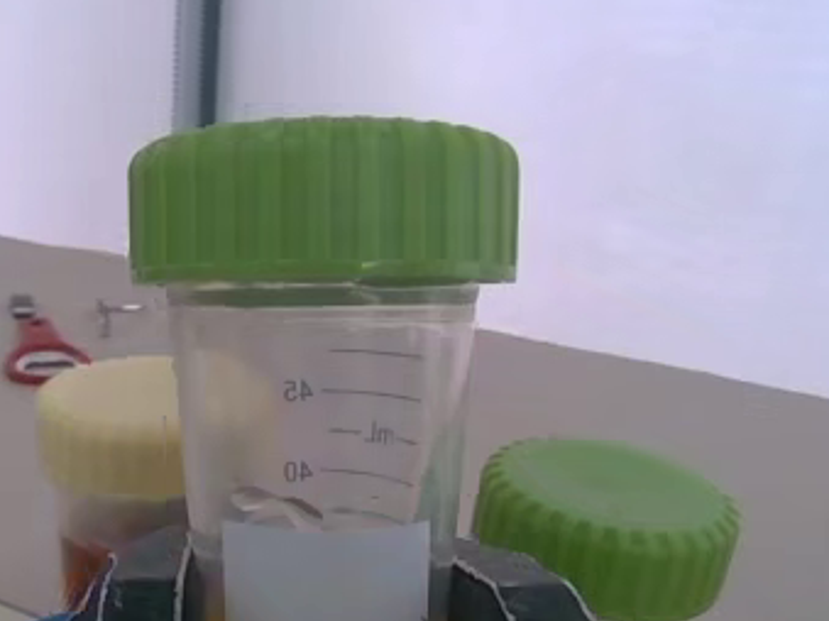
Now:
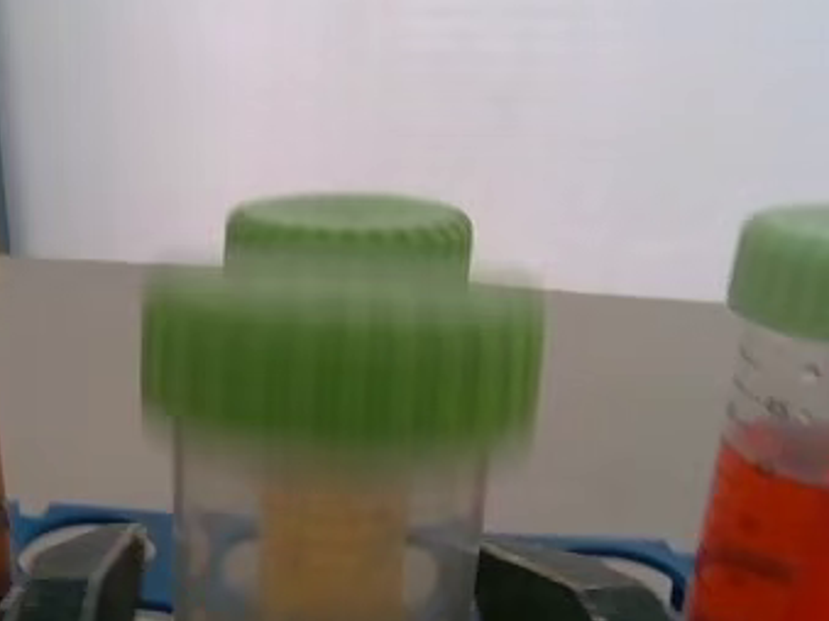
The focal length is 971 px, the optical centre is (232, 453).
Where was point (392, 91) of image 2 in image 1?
[628, 127]
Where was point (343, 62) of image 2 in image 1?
[580, 91]
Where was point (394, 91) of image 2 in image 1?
[631, 127]
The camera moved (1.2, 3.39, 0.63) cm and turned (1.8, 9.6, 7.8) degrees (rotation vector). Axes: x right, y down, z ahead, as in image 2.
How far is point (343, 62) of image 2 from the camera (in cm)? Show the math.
Match in image 1: (580, 91)
Lens distortion: small
Corrected for the turn = (580, 91) rotated by (-1.8, -9.6, -7.8) degrees = (356, 108)
Parallax in y = 108 − 62 = 46 px
Pixels from centre = 108 − 453 = -345 px
Depth = (focal length × move down − pixels from centre × move ahead) / parallax = (971 × 3.39 − (-345) × 0.63) / 46 = (3291.69 − (-217.35)) / 46 = 3509.04 / 46 = 76.3 cm
